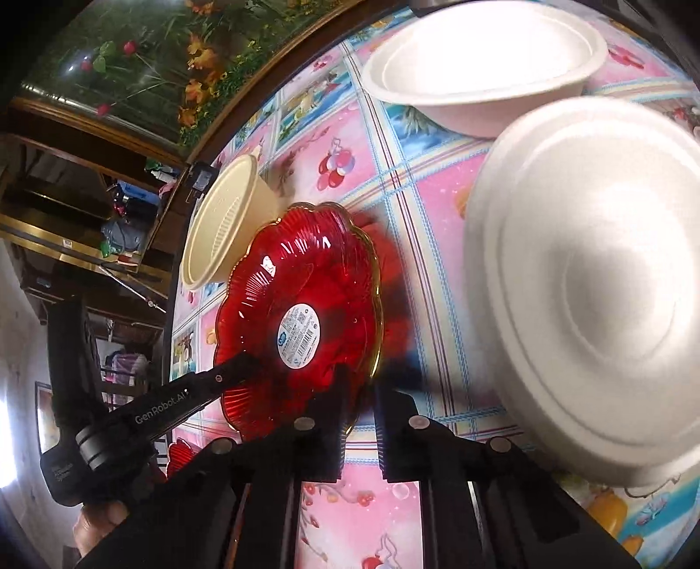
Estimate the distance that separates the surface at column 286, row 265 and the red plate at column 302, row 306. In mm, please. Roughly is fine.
33
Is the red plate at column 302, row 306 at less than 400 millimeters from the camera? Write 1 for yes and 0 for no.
1
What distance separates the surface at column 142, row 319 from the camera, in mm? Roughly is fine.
2717
